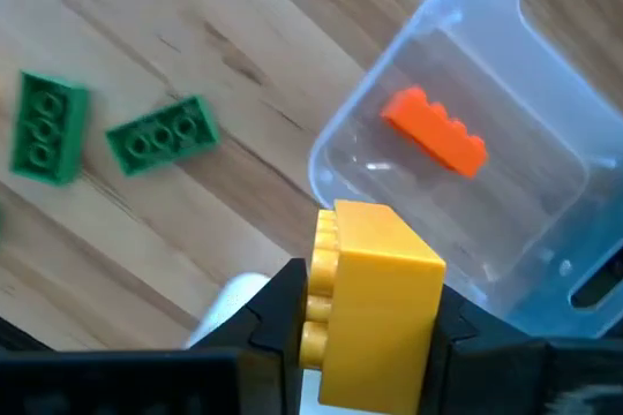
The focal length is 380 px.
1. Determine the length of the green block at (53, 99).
64 mm
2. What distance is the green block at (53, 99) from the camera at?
226 mm
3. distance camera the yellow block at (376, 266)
71 mm
